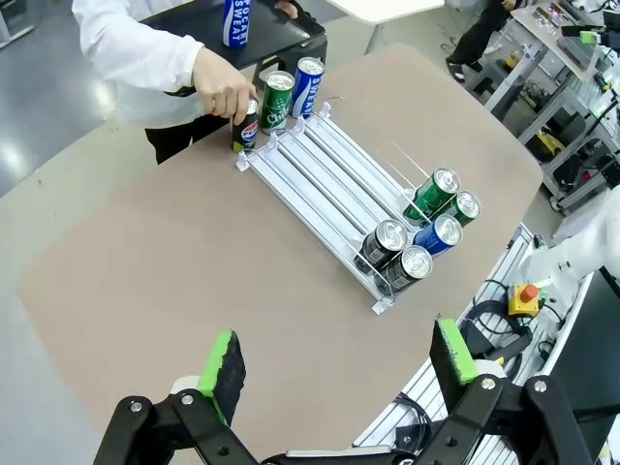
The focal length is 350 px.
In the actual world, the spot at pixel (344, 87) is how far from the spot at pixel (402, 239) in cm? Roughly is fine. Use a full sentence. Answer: The segment joining the spot at pixel (344, 87) and the spot at pixel (402, 239) has a length of 47 cm.
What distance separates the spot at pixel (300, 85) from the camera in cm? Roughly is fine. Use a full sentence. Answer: From where the picture was taken, the spot at pixel (300, 85) is about 62 cm away.
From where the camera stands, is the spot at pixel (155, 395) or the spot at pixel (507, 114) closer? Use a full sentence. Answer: Comparing the spot at pixel (155, 395) and the spot at pixel (507, 114), the smaller distance from the camera belongs to the spot at pixel (155, 395).
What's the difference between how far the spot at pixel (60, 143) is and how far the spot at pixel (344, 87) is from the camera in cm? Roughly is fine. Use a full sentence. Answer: The extra depth of the spot at pixel (60, 143) over the spot at pixel (344, 87) is 73 cm.
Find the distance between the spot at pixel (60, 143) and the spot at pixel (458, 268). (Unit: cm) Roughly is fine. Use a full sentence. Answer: The spot at pixel (60, 143) and the spot at pixel (458, 268) sit about 200 cm from each other.
